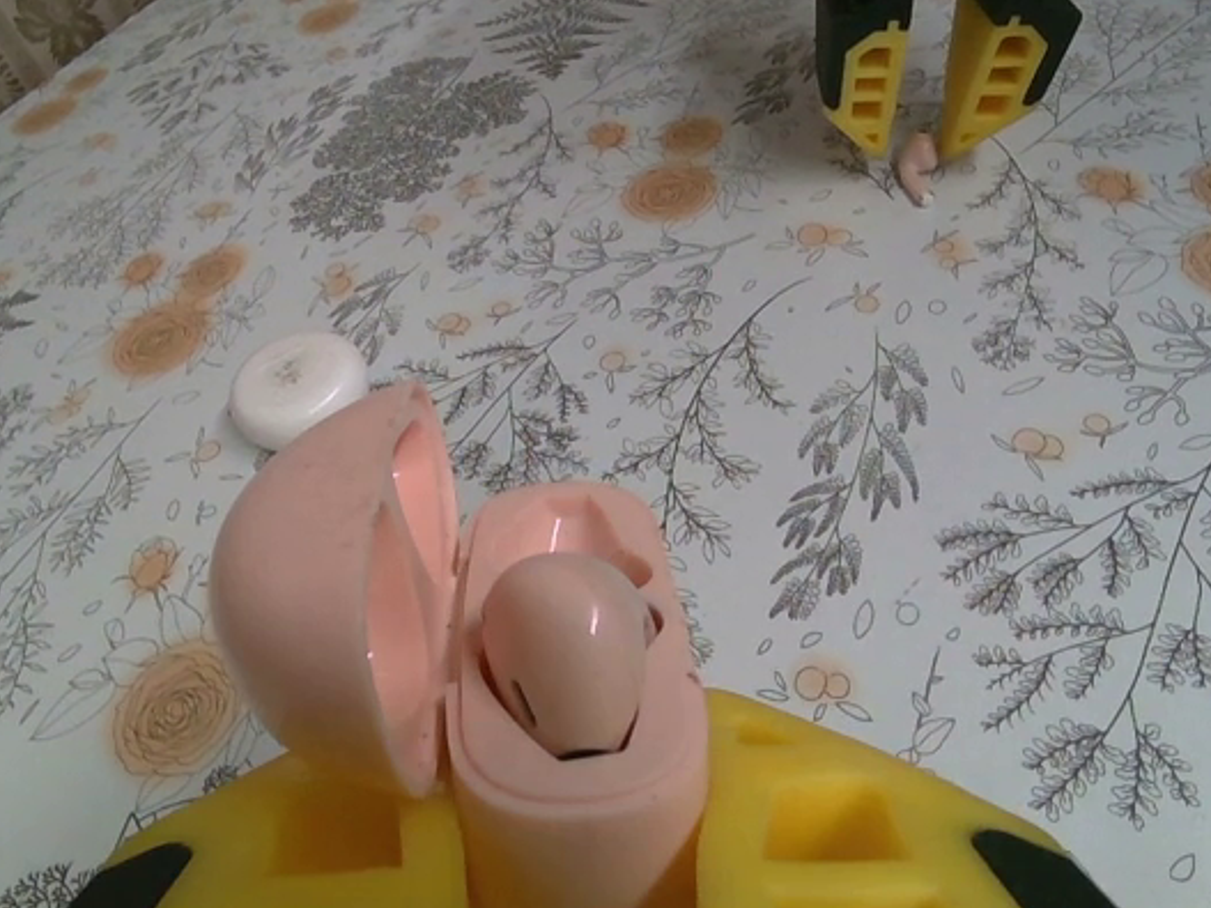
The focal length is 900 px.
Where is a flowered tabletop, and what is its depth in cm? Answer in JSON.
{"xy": [1016, 548], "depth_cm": 23.9}
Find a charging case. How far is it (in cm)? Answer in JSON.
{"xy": [580, 824], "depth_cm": 6.1}
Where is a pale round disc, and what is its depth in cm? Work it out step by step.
Position in the image: (297, 387)
Endpoints: (235, 421), (353, 345)
Span in pixels = √((353 - 235)² + (421 - 345)²) = 140 px
Physical span ≈ 4.8 cm
Distance = focal length · physical span / span in pixels = 900 · 4.8 / 140 = 30.9 cm
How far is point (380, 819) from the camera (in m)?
0.069
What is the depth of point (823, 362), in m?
0.295
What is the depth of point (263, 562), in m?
0.065
